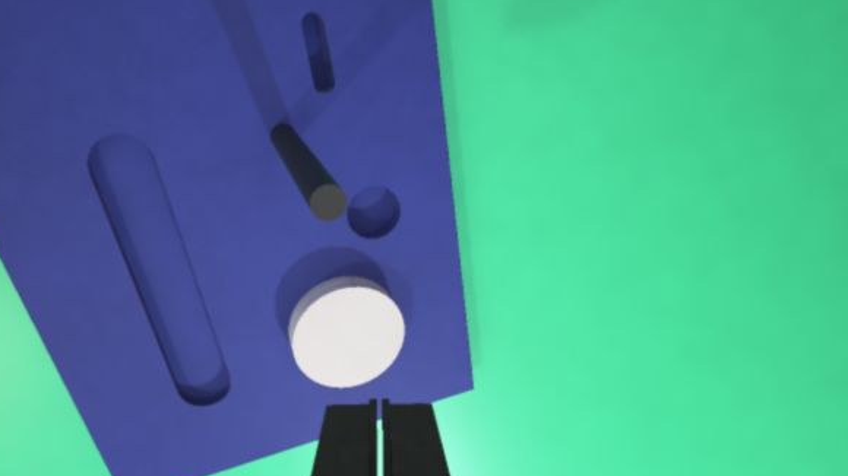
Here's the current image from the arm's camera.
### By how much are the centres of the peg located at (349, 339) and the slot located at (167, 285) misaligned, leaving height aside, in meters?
0.05 m

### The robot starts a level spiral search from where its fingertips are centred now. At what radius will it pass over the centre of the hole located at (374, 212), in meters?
0.02 m

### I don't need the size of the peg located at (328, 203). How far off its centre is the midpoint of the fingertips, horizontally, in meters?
0.03 m

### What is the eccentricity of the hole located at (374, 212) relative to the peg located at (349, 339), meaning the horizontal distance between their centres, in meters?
0.04 m

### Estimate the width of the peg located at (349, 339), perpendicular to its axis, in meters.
0.03 m

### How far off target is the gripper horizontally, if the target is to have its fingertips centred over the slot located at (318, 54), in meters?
0.05 m

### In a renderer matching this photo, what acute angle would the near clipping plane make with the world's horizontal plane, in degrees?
29°

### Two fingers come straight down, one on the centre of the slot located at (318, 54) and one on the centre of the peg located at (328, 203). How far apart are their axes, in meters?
0.02 m

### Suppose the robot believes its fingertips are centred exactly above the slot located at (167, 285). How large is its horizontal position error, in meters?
0.04 m

